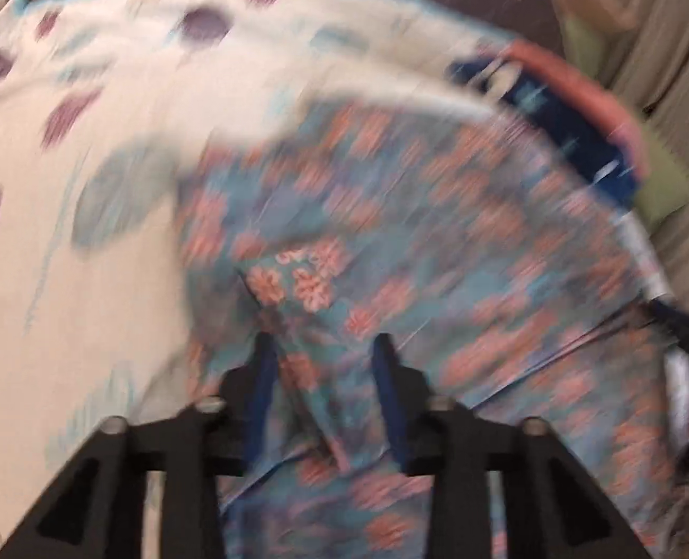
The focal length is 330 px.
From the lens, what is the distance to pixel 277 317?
0.152 m

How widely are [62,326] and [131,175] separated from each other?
0.126 meters

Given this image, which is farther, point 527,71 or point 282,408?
point 527,71

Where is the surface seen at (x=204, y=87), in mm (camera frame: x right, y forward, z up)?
(-142, 269, 196)

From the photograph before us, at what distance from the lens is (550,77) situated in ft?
1.101

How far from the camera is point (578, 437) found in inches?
5.99

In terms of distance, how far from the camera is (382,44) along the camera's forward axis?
51.3cm

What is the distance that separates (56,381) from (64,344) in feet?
0.082

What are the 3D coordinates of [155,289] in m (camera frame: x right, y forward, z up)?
(-0.105, 0.161, -0.007)

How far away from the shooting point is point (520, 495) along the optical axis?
2.19 inches

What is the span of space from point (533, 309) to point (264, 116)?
0.859 ft

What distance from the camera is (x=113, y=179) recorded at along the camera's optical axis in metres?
0.206

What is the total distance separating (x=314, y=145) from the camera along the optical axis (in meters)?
0.222

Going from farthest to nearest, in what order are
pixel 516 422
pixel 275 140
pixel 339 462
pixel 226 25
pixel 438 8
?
pixel 438 8 > pixel 226 25 > pixel 275 140 > pixel 516 422 > pixel 339 462

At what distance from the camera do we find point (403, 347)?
16.3cm

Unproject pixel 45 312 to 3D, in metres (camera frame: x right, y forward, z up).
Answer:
(-0.210, 0.157, -0.028)

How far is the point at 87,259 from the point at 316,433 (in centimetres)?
18.7

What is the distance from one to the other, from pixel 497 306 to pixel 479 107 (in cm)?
28.3

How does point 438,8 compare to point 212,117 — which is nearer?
point 212,117

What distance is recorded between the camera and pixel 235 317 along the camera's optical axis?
0.152 metres

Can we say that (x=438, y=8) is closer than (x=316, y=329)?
No

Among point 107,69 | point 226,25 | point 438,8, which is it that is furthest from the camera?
point 438,8

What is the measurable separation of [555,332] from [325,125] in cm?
23.2
